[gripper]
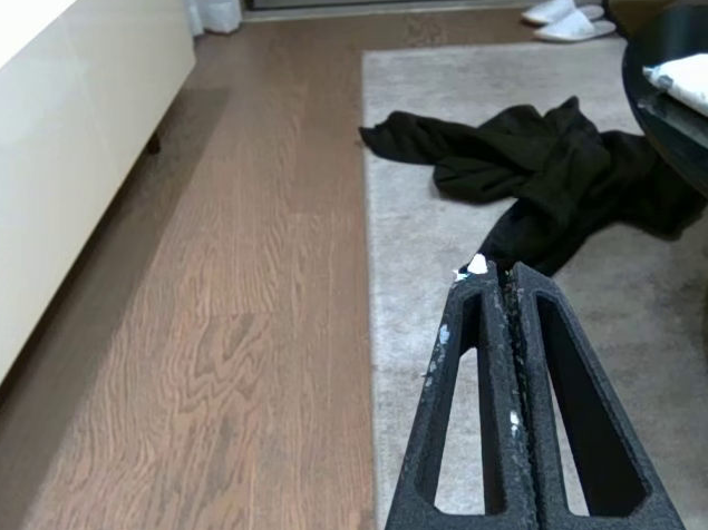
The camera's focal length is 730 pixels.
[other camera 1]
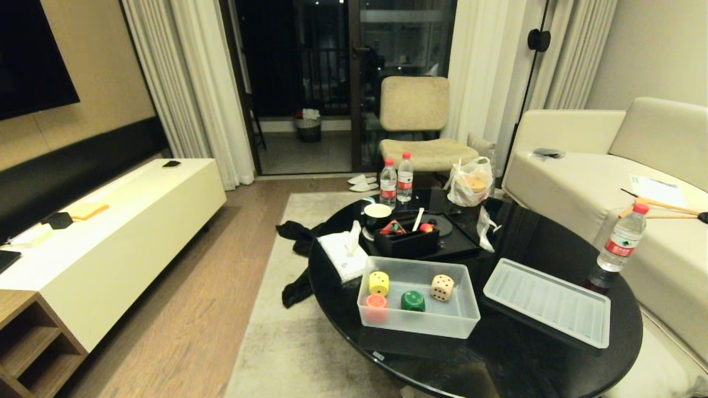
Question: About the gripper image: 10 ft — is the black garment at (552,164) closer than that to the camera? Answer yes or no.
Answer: yes

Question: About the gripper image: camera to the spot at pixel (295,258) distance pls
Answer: approximately 4.2 ft

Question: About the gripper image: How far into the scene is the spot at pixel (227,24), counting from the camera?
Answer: approximately 7.3 ft

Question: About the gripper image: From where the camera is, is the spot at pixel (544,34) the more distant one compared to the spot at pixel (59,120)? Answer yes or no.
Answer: yes

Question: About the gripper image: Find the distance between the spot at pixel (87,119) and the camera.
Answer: approximately 4.0 ft

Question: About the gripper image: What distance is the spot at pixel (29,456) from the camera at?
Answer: approximately 3.3 ft

